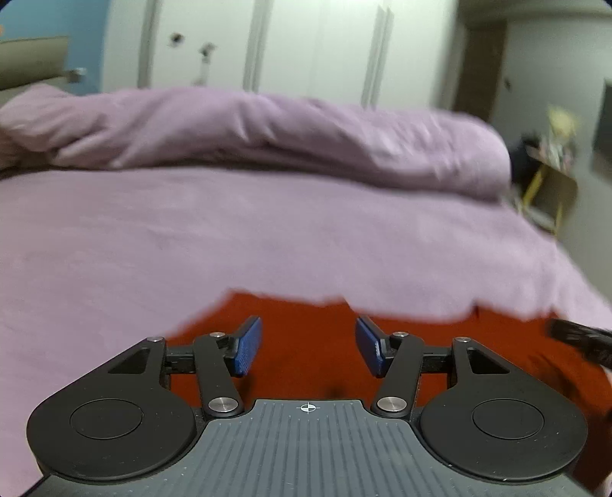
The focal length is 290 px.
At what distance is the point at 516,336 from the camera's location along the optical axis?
0.249 meters

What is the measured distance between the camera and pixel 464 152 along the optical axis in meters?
0.635

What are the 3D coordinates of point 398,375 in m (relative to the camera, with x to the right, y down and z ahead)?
(0.027, 0.036, 0.074)

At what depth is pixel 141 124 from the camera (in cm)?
53.3

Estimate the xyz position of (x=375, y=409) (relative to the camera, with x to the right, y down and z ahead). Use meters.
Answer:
(0.017, 0.038, 0.060)

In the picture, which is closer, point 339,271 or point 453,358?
point 453,358

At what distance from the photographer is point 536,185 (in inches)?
56.12

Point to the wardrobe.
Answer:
(306, 46)

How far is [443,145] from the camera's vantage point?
660 mm

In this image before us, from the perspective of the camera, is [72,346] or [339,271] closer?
[72,346]

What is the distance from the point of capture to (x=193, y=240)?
1.134ft

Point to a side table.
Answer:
[550,190]

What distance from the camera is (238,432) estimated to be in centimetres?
5.1

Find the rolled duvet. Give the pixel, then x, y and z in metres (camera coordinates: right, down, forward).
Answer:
(268, 134), at (-0.079, -0.244, 0.558)

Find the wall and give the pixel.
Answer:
(46, 19)

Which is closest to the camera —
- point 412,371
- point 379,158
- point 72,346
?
point 412,371

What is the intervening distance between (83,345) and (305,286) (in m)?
0.231

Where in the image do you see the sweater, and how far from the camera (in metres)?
(306,343), 0.225 metres

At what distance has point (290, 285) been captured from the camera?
0.299 m

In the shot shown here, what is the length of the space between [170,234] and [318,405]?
1.129 feet

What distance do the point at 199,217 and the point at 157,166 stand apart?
0.280 m

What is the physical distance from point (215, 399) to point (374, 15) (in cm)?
210.3
